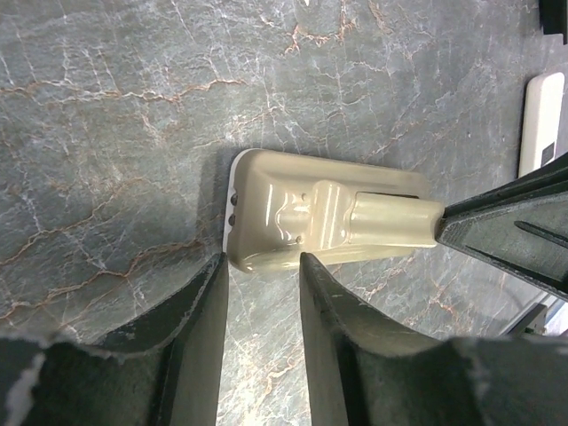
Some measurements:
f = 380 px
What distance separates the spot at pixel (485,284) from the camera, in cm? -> 38.2 cm
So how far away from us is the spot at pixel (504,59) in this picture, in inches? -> 12.3 in
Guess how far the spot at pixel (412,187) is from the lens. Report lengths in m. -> 0.210 m
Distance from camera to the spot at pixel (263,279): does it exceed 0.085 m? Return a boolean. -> True
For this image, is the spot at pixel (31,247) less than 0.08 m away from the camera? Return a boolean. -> False
